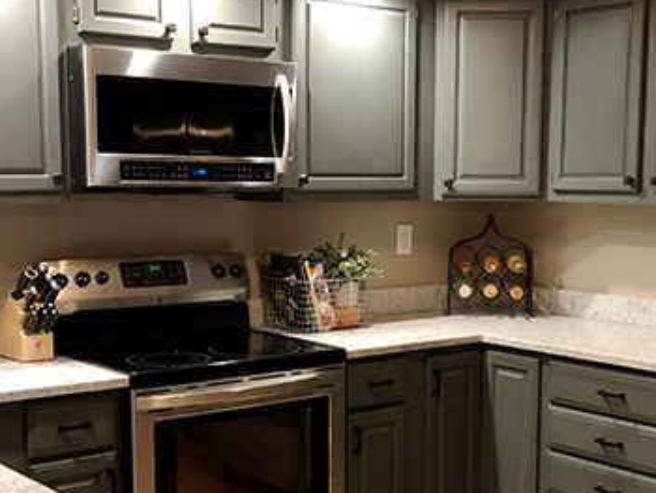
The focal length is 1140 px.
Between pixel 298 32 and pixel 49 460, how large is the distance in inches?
64.5

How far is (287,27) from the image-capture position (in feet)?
12.6

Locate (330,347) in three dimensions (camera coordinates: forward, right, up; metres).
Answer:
(3.62, 0.01, -0.32)

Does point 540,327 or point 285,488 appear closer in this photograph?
point 285,488

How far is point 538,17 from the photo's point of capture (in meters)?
4.20

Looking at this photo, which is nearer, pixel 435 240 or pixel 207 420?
pixel 207 420

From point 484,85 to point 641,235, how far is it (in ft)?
2.68

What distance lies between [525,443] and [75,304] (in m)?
1.57

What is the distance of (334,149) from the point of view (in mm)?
3975

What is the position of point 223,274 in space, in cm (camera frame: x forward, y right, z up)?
(401, -36, -10)

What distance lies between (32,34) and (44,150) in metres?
0.33

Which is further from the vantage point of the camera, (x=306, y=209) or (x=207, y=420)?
(x=306, y=209)

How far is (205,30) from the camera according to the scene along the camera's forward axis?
3.62 m

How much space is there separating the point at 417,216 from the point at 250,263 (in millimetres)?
790

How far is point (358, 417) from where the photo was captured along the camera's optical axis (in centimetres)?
370

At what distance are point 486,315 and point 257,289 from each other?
3.16 ft

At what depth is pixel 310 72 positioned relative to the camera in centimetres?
389

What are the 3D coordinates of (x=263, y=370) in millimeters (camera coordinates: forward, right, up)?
(3461, -196, -377)

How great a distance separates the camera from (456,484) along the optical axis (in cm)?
398

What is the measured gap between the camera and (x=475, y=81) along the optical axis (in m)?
4.19

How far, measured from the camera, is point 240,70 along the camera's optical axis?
3609mm
